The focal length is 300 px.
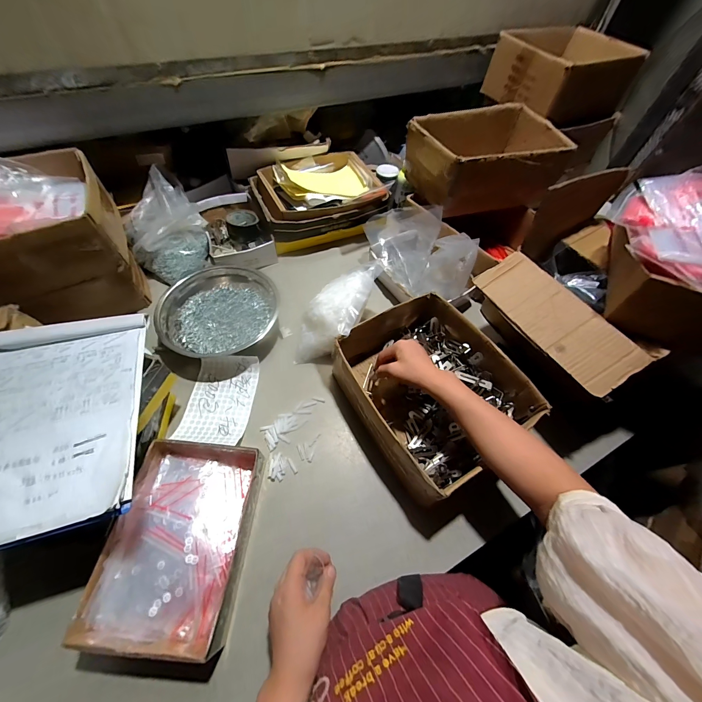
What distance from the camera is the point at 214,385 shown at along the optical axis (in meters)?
0.619

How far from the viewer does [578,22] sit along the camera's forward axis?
88.2 cm

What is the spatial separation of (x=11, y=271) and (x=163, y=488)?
18.68 inches

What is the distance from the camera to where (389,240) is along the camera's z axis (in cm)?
79.0

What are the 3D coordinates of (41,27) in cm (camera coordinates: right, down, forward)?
(-54.3, -56.8, 52.8)

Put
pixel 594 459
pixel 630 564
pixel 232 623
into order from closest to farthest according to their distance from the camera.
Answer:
1. pixel 630 564
2. pixel 232 623
3. pixel 594 459

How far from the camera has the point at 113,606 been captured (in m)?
0.400

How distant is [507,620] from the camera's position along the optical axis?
0.274 m

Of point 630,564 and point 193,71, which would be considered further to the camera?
point 193,71

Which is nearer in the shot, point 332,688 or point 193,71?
point 332,688

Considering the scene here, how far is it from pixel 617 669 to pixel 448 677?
4.34 inches

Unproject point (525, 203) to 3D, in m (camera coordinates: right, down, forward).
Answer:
(0.468, -0.397, 0.809)

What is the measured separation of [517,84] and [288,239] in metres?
0.720

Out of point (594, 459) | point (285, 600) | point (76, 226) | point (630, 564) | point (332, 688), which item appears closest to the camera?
point (630, 564)

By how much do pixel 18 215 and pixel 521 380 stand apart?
93.1 centimetres

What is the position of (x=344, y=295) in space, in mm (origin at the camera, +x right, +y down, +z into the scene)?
(-14, -110, 596)

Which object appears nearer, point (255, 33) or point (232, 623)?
point (232, 623)

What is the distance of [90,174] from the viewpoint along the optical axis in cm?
59.2

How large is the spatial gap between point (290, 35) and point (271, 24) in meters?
0.041

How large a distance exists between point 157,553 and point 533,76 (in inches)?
48.94

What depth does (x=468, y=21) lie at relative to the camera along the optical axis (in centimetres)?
77.8

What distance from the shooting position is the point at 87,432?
1.322ft

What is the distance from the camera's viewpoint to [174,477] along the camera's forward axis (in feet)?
1.591
